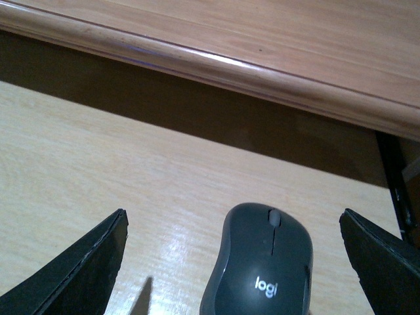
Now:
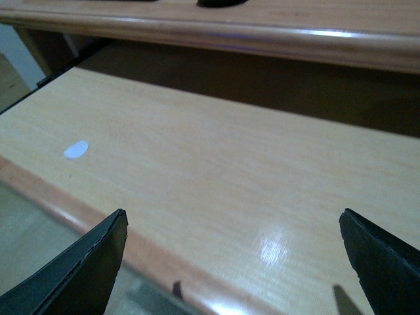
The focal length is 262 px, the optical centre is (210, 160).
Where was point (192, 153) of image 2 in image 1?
[137, 204]
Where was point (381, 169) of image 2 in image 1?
[335, 215]
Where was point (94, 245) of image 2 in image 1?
on the gripper
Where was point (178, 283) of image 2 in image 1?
out of view
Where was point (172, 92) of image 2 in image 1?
[96, 113]
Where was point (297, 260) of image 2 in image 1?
out of view
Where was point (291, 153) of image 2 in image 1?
[251, 199]
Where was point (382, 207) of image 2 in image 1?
[345, 258]
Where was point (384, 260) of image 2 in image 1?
on the gripper
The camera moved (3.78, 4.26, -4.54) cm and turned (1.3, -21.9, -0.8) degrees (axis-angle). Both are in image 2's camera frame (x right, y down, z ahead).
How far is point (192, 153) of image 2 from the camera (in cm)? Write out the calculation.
In image 1: (137, 204)
Lens distortion: small
With the camera's turn undone = (137, 204) rotated by (-1.3, 21.9, 0.8) degrees = (238, 208)
Shift in y = 208 − 153 = 55 px
Pixels from centre = 208 − 160 = 48 px
Depth = (focal length × move down − pixels from centre × move ahead) ÷ shift = (262 × 4.26 − 48 × (-4.54)) ÷ 55 = (1116.12 − (-217.92)) ÷ 55 = 1334.04 ÷ 55 = 24.3 cm
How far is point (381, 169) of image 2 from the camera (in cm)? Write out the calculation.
In image 1: (335, 215)
Lens distortion: small
With the camera's turn undone = (335, 215) rotated by (-1.3, 21.9, 0.8) degrees = (495, 244)
Shift in x = 495 − 381 = 114 px
Pixels from centre = 495 − 210 = 285 px
Depth = (focal length × move right − pixels from centre × move ahead) ÷ shift = (262 × 3.78 − 285 × (-4.54)) ÷ 114 = (990.36 − (-1293.9)) ÷ 114 = 2284.26 ÷ 114 = 20.0 cm
